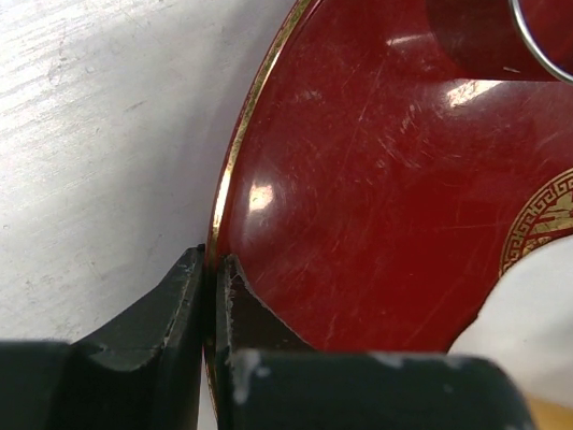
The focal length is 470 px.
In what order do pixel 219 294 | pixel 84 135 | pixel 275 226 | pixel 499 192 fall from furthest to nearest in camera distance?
pixel 499 192
pixel 275 226
pixel 84 135
pixel 219 294

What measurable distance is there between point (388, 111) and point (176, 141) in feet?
0.223

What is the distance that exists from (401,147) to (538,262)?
7.9 cm

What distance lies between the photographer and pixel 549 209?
186 mm

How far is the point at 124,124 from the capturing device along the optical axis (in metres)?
0.132

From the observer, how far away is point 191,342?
10.0 cm

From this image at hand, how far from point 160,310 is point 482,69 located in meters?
0.126

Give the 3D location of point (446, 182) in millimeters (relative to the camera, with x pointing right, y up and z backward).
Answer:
(55, 11, -169)

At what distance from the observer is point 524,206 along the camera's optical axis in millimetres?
182

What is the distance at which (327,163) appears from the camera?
15.2 centimetres

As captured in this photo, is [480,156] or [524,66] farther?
[480,156]

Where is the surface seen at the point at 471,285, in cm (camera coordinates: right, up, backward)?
(6.9, -2.7, -18.6)

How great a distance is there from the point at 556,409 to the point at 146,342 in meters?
0.209

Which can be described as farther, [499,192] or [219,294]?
[499,192]

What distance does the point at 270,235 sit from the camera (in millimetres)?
153

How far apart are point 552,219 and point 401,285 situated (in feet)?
0.208

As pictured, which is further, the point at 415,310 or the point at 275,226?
the point at 415,310

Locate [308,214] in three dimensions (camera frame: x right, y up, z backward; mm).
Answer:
(7, 0, -155)

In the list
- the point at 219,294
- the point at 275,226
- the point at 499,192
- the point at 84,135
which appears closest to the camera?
the point at 219,294

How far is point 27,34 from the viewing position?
0.385 feet

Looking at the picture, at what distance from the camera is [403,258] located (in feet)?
0.567

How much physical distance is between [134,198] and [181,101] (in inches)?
1.29

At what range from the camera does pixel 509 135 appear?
0.170m
